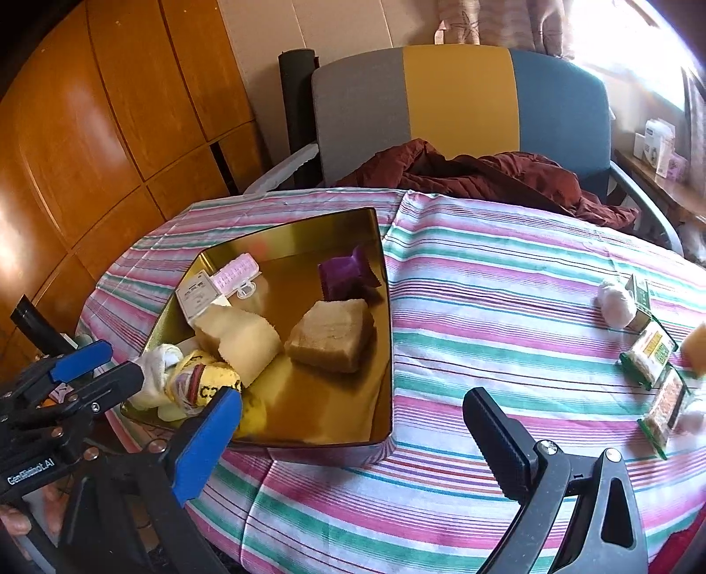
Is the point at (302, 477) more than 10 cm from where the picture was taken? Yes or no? Yes
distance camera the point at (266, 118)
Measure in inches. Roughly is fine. 45 in
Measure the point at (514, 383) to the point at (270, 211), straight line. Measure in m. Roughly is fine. 0.51 m
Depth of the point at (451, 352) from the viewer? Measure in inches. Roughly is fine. 9 in
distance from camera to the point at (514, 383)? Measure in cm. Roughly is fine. 20 cm
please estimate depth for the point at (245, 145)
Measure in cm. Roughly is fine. 115 cm
